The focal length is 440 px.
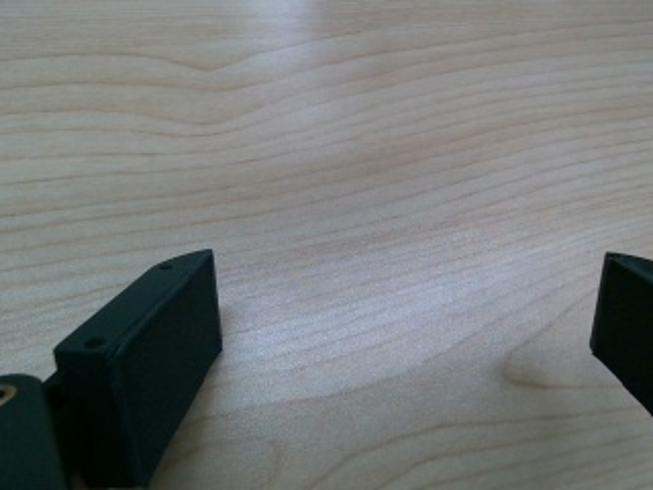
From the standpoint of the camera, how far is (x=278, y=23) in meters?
0.164

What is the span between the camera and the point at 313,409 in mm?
97

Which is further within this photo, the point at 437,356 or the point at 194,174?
the point at 194,174

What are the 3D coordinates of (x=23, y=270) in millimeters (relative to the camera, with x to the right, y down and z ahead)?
(-71, 6, 110)

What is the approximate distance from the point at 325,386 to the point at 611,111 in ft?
0.466

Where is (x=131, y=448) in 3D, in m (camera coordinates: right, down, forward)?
(-0.026, 0.027, 0.062)

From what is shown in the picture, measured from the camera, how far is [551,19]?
0.591ft

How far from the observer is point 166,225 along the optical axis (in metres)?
0.118

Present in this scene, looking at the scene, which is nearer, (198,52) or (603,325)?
(603,325)

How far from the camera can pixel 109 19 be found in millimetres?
159

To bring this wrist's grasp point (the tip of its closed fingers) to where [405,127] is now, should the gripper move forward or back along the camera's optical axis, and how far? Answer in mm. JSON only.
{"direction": "forward", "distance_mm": 29}

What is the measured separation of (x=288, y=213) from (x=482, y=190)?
58mm

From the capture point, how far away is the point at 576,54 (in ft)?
0.555

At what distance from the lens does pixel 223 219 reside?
4.73 inches

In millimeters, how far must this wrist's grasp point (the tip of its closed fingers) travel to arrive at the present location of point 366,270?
10

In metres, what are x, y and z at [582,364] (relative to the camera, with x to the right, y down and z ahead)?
(0.063, 0.030, 0.104)

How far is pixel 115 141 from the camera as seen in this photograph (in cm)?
13.1

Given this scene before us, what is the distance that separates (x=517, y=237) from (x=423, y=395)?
5.4cm

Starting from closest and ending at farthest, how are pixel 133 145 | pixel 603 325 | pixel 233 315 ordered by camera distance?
pixel 603 325 → pixel 233 315 → pixel 133 145

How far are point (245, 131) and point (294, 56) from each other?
0.039 meters

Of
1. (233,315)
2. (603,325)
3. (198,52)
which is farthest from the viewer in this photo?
(198,52)

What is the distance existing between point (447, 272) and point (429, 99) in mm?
67

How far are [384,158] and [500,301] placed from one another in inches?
2.14

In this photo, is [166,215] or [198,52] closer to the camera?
[166,215]

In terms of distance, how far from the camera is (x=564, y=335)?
10.8cm

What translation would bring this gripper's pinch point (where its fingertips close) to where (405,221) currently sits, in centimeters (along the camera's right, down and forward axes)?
(0.2, -1.4, 1.1)

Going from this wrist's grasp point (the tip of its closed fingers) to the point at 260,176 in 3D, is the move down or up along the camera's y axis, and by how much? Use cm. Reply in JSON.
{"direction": "up", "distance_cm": 2.7}
